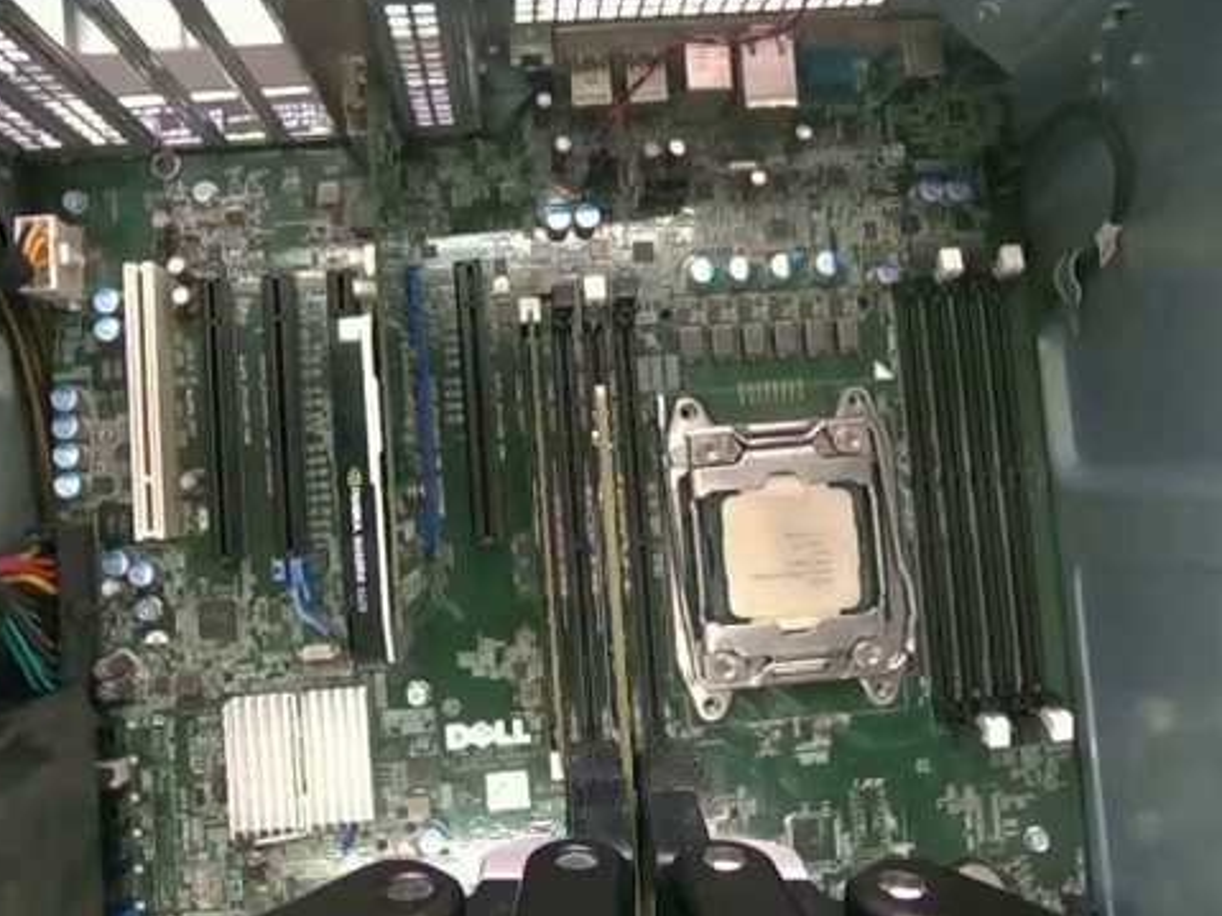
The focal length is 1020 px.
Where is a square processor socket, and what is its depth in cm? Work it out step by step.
Pixel: (789, 580)
Endpoints: (776, 421), (799, 683)
Apparent span = sqrt((799 - 776)^2 + (683 - 421)^2) = 263 px
Actual span: about 8.4 cm
Depth = focal length * actual span / apparent span = 1020 * 8.4 / 263 = 32.6 cm
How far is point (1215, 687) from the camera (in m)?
0.263
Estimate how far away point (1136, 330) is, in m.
0.291
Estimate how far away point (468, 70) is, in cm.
28.5
